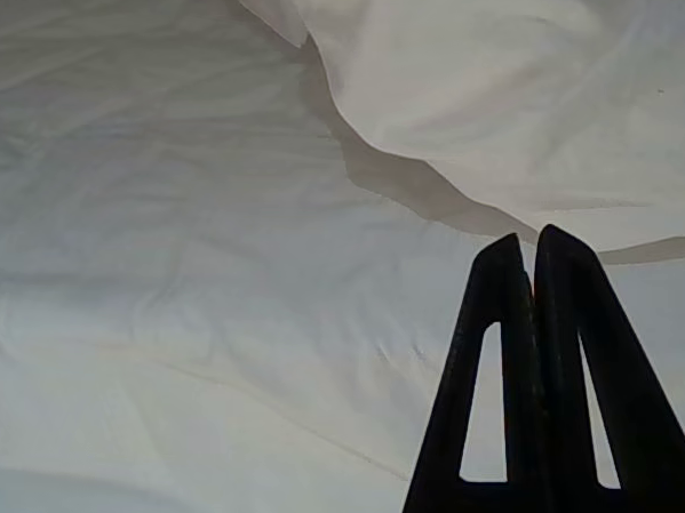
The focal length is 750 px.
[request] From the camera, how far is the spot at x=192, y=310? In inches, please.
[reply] Around 19.0 in.
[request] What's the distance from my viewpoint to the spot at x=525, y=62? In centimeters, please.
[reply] Around 35.0 cm.
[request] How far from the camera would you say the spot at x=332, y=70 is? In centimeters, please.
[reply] Around 40.5 cm.
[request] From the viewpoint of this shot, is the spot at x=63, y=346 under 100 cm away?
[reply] Yes.
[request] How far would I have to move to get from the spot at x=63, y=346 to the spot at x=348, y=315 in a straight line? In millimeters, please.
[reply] Around 193 mm.
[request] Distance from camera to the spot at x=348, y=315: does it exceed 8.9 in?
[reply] Yes.
